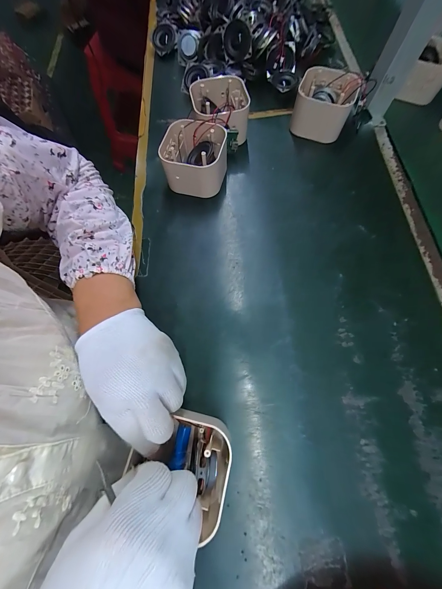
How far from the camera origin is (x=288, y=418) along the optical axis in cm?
27.0

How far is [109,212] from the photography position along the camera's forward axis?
11.54 inches

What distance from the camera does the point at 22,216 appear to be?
24.2cm

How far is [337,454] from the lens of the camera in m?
0.255

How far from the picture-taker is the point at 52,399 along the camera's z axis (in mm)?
187

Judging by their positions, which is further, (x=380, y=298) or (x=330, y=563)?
(x=380, y=298)

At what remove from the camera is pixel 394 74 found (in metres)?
0.372

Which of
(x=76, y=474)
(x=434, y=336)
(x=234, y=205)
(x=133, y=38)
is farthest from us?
(x=133, y=38)

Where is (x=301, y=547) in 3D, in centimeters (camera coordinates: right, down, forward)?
(7.8, 24.4, 23.0)

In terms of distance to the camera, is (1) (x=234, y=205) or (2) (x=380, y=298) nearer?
(2) (x=380, y=298)

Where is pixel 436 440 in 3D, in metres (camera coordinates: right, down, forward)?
(0.231, 0.156, 0.256)

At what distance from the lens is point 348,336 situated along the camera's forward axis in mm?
298

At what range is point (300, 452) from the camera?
25.7 cm

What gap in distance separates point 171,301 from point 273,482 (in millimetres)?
234

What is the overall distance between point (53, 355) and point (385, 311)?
363 mm

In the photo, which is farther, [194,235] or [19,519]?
[194,235]

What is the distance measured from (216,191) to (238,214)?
0.050 meters

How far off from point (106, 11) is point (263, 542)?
1.361 meters

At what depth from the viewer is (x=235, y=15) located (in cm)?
45.9

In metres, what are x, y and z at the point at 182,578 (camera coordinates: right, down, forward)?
(-0.023, 0.171, 0.143)

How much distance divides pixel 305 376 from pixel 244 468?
0.120 metres

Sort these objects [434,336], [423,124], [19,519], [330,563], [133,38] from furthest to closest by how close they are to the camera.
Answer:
[133,38] > [423,124] > [434,336] > [330,563] > [19,519]

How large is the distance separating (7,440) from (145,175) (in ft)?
1.259
